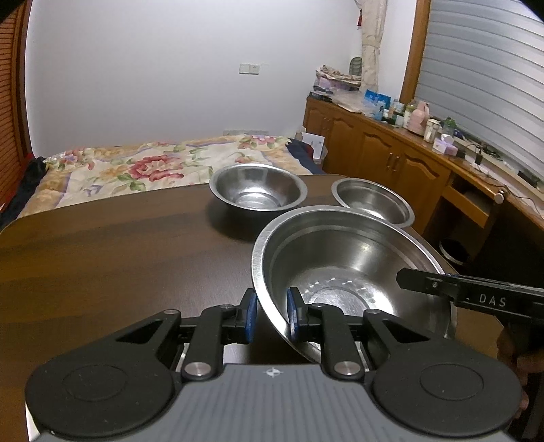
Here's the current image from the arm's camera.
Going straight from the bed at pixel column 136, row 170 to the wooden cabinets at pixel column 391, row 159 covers 1.33 metres.
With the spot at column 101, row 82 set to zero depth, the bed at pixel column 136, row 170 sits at -0.31 metres.
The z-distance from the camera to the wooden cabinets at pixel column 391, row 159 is 1.32 metres.
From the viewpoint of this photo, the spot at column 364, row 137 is 1.48 metres away.
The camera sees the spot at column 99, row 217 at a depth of 0.28 metres.
